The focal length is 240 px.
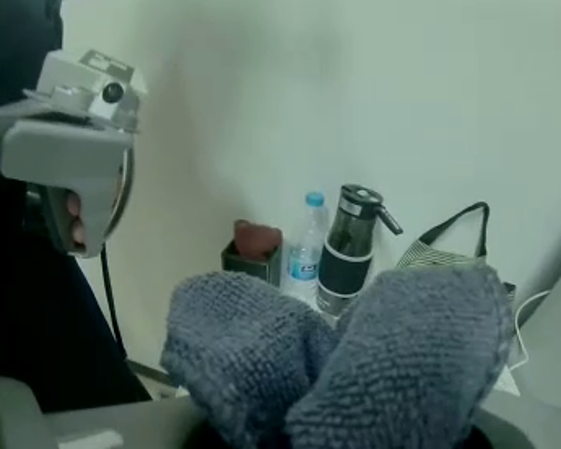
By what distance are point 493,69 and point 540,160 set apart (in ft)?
0.615

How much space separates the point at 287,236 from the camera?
0.491 meters

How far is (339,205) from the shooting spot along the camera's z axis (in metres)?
0.378

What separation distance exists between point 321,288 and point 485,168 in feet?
1.221

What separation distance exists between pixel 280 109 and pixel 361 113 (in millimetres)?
132

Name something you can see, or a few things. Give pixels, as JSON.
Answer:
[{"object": "cloth", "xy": [355, 365]}]

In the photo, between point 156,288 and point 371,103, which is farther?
point 156,288

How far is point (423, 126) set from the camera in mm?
335

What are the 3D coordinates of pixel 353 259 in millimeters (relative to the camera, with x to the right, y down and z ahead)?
(118, 58, 392)

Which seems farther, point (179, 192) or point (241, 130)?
point (179, 192)

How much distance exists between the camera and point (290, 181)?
1.471 ft

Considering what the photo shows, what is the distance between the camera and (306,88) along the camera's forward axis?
1.234 ft

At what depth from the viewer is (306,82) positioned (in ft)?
1.220

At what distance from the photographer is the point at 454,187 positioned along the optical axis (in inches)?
13.86

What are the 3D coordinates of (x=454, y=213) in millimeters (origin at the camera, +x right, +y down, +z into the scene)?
(307, -26, 368)

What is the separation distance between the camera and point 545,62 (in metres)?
0.210

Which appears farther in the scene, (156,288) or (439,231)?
(156,288)

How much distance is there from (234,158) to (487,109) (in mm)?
441
